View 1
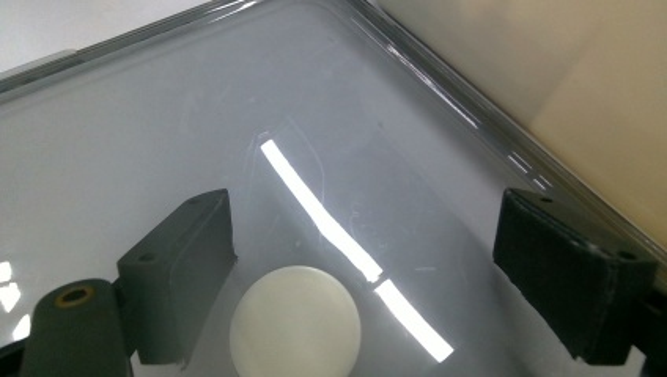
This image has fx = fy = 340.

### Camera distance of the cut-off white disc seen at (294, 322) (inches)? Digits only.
3.7

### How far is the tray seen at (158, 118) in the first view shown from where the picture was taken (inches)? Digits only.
5.3

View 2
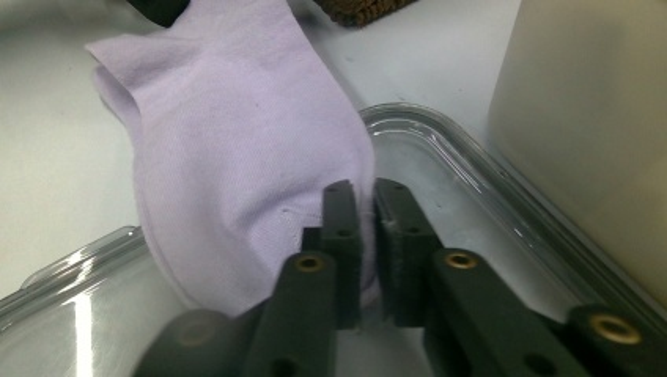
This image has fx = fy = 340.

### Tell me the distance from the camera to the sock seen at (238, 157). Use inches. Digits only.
4.6

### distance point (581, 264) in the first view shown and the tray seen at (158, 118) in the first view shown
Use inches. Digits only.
5.6

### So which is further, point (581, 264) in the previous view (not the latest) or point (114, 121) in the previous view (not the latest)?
point (114, 121) in the previous view (not the latest)

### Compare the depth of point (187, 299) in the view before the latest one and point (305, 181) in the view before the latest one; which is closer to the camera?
point (187, 299) in the view before the latest one

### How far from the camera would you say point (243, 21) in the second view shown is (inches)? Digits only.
6.5

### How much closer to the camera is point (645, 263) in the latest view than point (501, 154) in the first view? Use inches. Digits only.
1.3

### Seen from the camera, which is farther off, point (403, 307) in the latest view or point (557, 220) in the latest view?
point (557, 220) in the latest view

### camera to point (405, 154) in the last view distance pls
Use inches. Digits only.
5.3

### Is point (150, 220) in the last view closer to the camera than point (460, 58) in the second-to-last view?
yes

